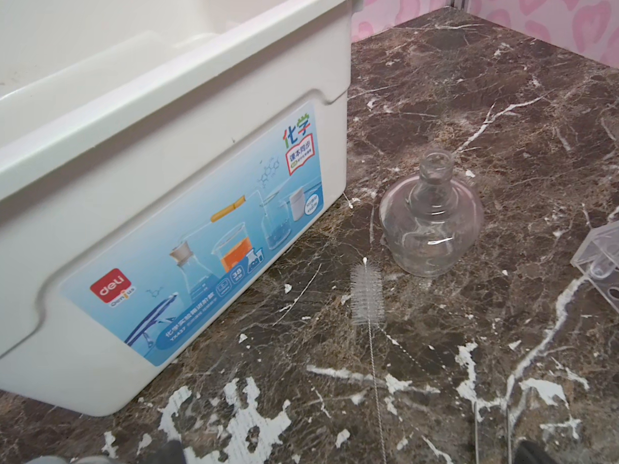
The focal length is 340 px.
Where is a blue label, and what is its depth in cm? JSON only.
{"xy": [152, 289], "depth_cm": 20.0}
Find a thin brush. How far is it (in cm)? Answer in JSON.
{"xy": [367, 278], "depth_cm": 27.0}
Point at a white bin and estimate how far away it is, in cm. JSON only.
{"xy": [112, 114], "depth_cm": 13.1}
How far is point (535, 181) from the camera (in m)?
0.338
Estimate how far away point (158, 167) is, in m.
0.167
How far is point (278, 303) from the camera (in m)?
0.280
